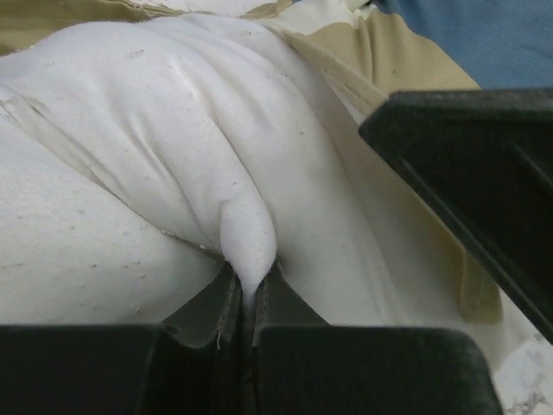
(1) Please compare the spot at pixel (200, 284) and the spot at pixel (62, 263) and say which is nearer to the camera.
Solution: Looks like the spot at pixel (62, 263).
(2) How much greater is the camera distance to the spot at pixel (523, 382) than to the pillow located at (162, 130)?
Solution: Around 14.2in deeper.
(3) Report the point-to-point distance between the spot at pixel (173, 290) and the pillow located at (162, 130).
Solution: It comes to 2.1in.
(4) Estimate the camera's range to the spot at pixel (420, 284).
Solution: I'd say 5.7in.
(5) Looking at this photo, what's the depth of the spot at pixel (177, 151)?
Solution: The spot at pixel (177, 151) sits about 4.8in away.
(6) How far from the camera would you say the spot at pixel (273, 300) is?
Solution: That's 3.7in.
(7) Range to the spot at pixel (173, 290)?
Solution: It's roughly 4.9in from the lens.
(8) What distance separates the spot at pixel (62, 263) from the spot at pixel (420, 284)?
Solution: About 5.0in.
